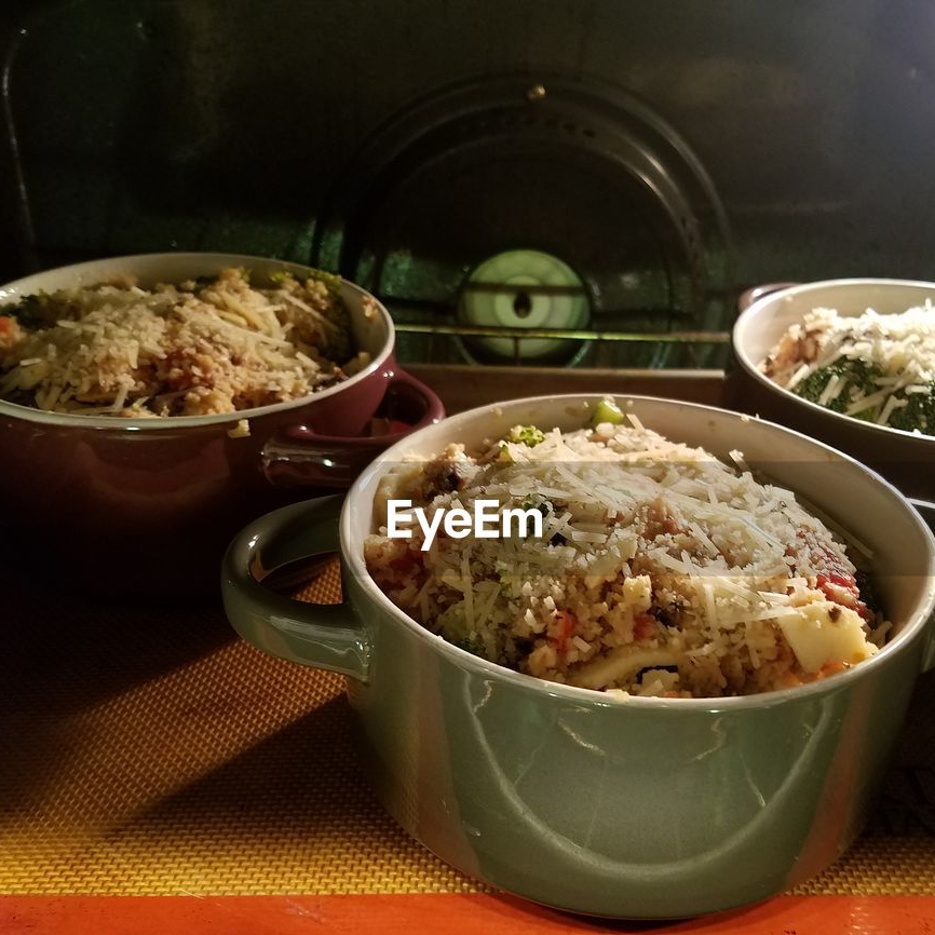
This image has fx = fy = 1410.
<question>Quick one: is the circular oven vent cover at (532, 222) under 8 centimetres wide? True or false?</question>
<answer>False.</answer>
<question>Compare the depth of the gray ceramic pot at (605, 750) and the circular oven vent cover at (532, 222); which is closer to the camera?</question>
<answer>The gray ceramic pot.</answer>
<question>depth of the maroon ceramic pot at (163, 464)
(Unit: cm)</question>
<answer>Approximately 42.4 centimetres.</answer>
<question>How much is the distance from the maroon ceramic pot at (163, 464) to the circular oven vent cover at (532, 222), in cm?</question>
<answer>Approximately 20.4 centimetres.</answer>
